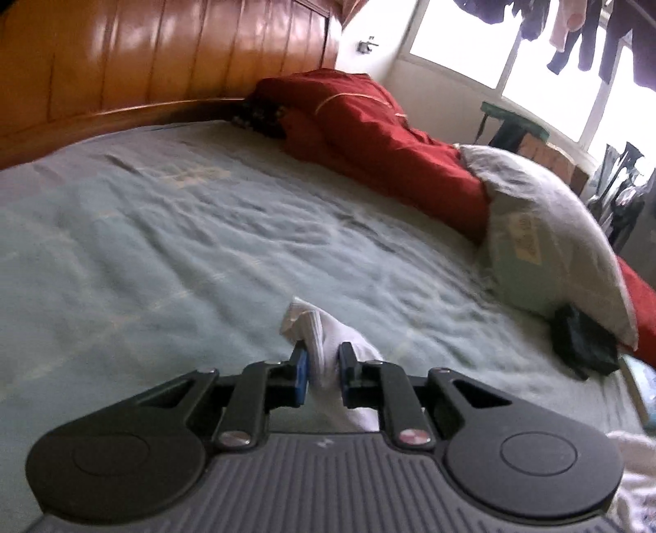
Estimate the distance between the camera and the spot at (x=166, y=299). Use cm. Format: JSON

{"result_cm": 22.8}

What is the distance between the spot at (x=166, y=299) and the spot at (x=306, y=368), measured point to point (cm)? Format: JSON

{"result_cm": 16.5}

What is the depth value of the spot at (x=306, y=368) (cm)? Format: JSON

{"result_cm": 11.9}

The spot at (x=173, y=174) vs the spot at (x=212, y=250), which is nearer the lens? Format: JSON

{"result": "spot at (x=212, y=250)"}

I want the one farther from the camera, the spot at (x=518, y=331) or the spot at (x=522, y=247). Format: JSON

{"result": "spot at (x=522, y=247)"}

